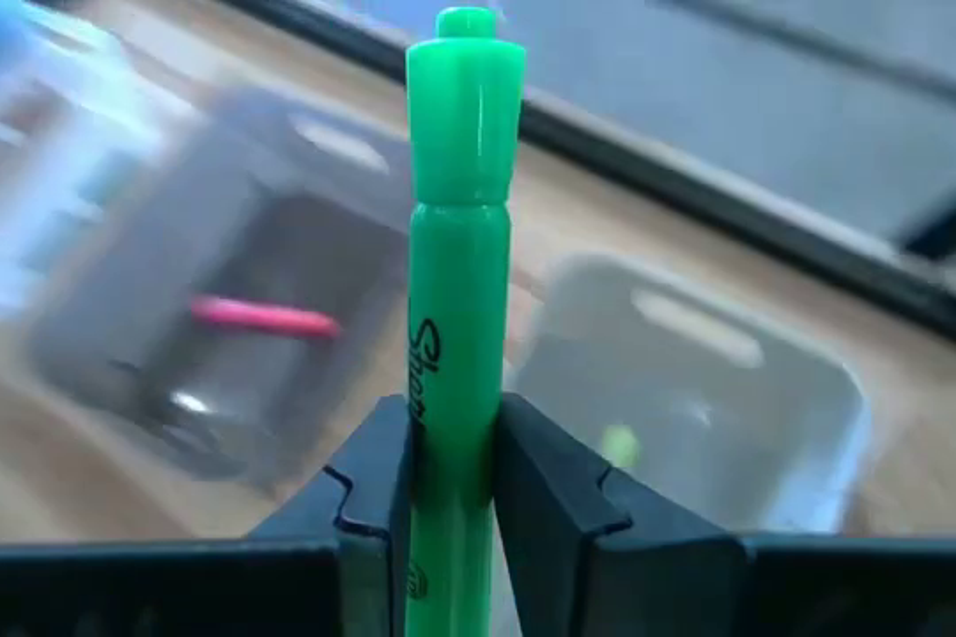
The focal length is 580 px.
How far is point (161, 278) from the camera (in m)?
0.375
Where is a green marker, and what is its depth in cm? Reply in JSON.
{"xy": [462, 68], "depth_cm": 8.0}
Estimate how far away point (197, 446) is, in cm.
32.8
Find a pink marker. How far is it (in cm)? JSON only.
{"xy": [218, 310], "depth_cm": 34.8}
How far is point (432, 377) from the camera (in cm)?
9.0
